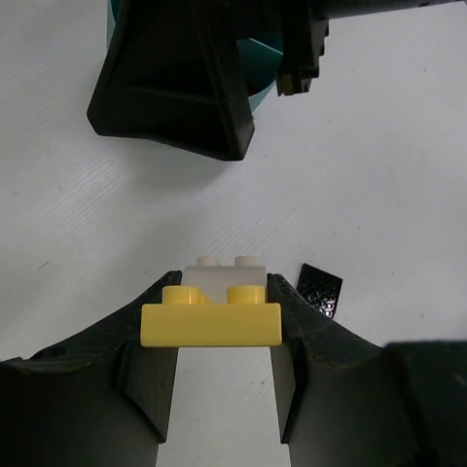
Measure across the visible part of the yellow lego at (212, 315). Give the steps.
Actual span ~ 3.2 cm
Opposite edges: (142, 316), (280, 315)
Span in the image = sqrt((280 - 142)**2 + (316 - 315)**2) = 138 px
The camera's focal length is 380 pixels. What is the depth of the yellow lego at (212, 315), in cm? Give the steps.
Depth = focal length * actual span / span in the image = 380 * 3.2 / 138 = 8.8 cm
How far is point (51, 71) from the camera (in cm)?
34.3
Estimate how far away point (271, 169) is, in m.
0.402
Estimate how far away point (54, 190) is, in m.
0.323
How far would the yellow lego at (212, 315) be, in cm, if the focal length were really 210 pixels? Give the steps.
Depth = focal length * actual span / span in the image = 210 * 3.2 / 138 = 4.9 cm
